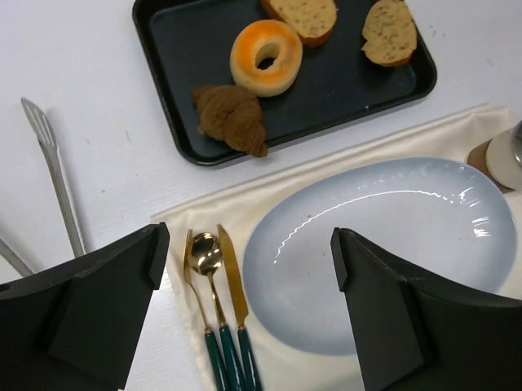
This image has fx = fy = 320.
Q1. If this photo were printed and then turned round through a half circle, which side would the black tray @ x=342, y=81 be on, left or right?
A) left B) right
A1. A)

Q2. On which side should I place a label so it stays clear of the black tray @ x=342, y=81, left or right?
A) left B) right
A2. A)

